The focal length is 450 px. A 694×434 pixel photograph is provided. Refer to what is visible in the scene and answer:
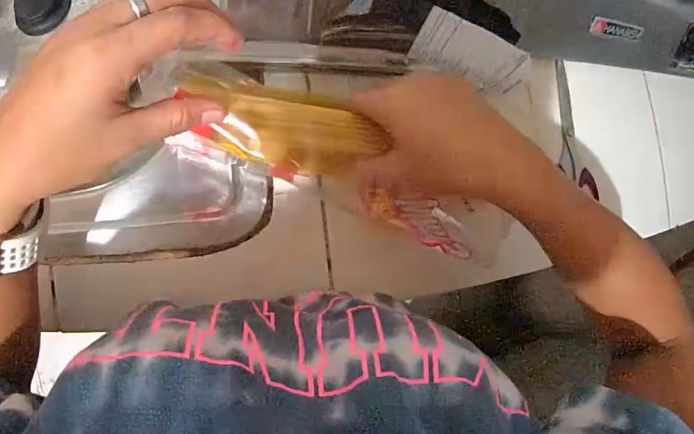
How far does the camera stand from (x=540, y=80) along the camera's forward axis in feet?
1.235

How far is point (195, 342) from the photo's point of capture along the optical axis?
0.184m

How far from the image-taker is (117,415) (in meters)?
0.144

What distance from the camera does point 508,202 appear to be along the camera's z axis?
0.787 ft

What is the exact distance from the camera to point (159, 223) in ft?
0.951

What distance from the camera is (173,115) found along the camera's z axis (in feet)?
0.586

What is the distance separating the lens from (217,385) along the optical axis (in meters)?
0.167

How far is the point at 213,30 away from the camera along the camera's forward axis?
17.0cm
